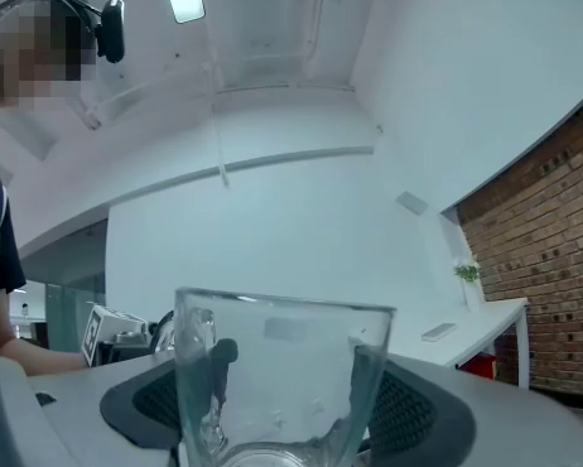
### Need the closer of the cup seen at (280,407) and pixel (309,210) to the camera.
the cup seen at (280,407)

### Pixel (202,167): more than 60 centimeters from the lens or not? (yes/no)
yes

